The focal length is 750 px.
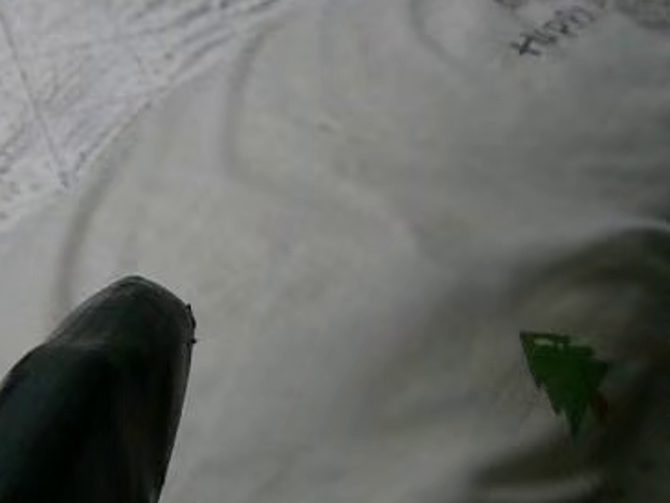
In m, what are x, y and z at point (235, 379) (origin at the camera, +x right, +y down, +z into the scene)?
(-0.036, 0.047, 0.274)

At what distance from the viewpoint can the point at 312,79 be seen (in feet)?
1.331

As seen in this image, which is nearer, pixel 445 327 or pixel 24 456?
pixel 24 456

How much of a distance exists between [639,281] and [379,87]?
0.163 m

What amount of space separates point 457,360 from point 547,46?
0.718 ft

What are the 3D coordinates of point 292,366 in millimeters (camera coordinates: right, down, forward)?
(-15, 43, 276)

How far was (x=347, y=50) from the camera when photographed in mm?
428

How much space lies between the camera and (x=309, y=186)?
1.108 feet

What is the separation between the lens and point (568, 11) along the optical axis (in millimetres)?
455

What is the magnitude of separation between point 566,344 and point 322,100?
0.573ft

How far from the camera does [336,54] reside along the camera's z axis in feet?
1.403

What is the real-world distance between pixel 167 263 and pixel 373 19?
0.223 metres

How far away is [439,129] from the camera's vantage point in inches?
14.36

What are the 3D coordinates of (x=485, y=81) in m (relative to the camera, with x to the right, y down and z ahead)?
(0.079, -0.088, 0.393)

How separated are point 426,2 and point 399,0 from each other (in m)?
0.020

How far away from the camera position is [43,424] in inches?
2.63

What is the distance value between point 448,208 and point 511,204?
3.0cm

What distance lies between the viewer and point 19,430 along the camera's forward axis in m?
0.066

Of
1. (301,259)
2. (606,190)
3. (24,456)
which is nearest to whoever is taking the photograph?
(24,456)

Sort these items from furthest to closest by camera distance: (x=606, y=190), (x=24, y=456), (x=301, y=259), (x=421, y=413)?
(x=606, y=190) → (x=301, y=259) → (x=421, y=413) → (x=24, y=456)

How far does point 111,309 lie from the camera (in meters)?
0.090

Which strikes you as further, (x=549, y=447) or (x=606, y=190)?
(x=606, y=190)

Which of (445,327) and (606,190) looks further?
(606,190)
